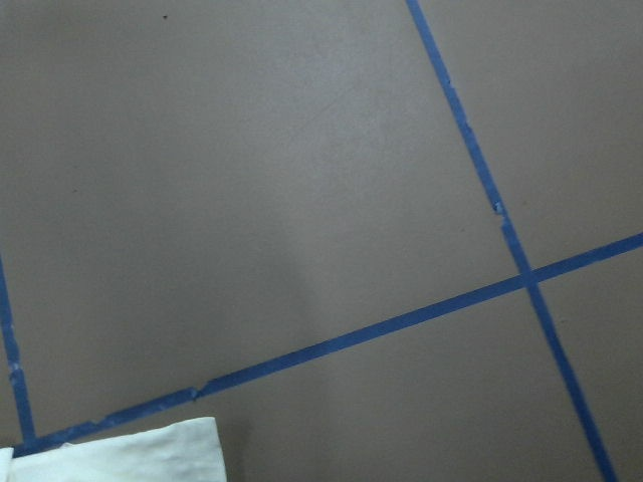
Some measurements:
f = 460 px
1. Could you estimate how far pixel (282, 92) is from the camera, in millimeters? Digits only.
401
2. Estimate the distance between the camera and pixel (293, 234). Use millimeters. Digits only.
373
3. Can you estimate how far pixel (282, 92) is from pixel (149, 337), in millimeters? Digits only.
230
4. Need depth of pixel (381, 166) from the camera. Use millimeters. Digits only.
383
5. Please determine how far apart pixel (584, 77) and pixel (381, 166) are. Use millimeters. Digits only.
190
6. How far is pixel (293, 234) away from pixel (173, 256), in millimeters? Digits only.
98
7. Find the distance between pixel (149, 337) and the camera. Use millimeters. Digits only.
358
